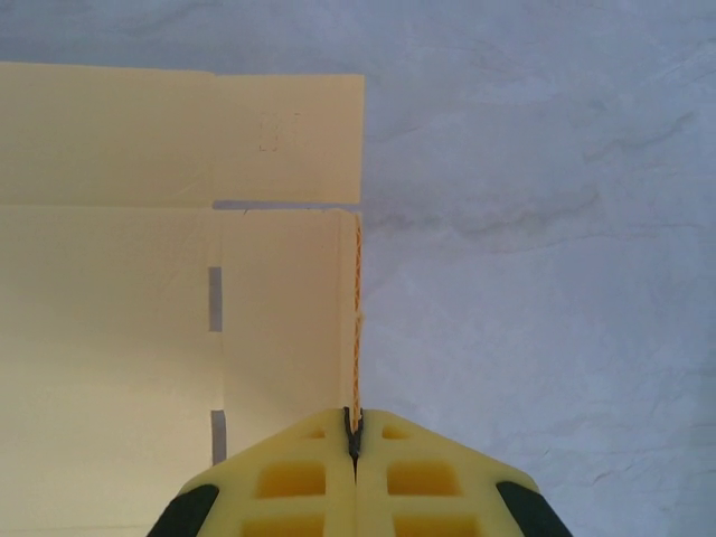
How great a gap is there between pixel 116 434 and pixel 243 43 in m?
0.165

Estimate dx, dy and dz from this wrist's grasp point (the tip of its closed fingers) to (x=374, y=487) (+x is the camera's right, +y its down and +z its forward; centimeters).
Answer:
(0.2, -0.5, -3.2)

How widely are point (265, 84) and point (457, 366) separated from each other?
0.154 meters

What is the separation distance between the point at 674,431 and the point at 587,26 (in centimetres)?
23.5

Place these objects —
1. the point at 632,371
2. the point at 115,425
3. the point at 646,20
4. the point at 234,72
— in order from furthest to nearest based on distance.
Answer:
1. the point at 646,20
2. the point at 632,371
3. the point at 234,72
4. the point at 115,425

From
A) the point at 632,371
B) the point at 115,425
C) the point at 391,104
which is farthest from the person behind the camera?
the point at 632,371

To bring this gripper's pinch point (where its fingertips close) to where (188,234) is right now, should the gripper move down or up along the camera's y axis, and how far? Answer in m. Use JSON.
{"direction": "up", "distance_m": 0.049}

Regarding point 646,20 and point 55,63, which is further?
point 646,20

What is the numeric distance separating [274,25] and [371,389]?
6.57 inches

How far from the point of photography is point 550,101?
23.6 centimetres

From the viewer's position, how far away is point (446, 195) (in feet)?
0.699

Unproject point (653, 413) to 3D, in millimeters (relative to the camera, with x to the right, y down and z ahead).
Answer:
(169, 80, 243)

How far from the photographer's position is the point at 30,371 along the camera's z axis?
0.154m

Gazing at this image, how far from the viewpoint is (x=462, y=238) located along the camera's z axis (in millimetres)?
214

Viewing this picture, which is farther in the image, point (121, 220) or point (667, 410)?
point (667, 410)

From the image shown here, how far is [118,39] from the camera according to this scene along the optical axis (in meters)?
0.173

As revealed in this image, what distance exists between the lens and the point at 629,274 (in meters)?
0.244

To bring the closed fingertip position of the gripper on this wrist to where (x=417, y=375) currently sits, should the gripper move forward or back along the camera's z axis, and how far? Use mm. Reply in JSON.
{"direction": "forward", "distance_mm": 109}

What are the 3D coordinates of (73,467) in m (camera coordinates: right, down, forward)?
(-0.100, 0.071, 0.155)

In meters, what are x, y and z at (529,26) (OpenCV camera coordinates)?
(0.096, -0.132, 0.235)

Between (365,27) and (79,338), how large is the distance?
7.12 inches

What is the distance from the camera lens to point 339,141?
7.72 inches

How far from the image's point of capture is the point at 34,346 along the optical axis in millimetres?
155

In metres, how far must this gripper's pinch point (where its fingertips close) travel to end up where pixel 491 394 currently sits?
0.140

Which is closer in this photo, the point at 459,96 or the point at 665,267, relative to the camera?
the point at 459,96

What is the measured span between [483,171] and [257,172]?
0.368 feet

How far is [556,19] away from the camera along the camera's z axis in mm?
241
